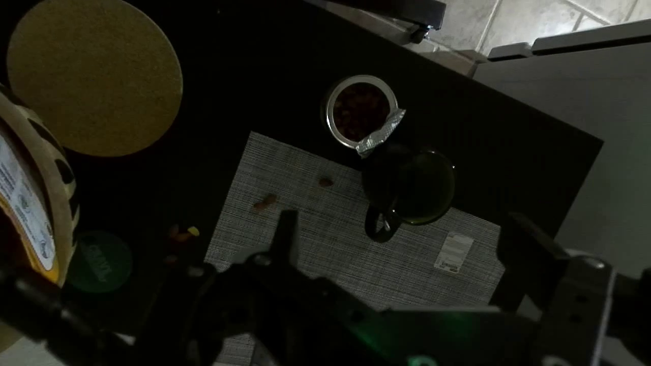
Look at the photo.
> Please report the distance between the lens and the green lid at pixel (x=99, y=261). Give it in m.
0.492 m
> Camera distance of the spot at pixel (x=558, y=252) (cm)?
12.6 cm
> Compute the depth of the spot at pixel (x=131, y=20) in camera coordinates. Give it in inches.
16.8 in
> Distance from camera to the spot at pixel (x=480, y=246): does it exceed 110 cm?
no
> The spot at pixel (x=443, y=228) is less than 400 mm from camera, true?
no
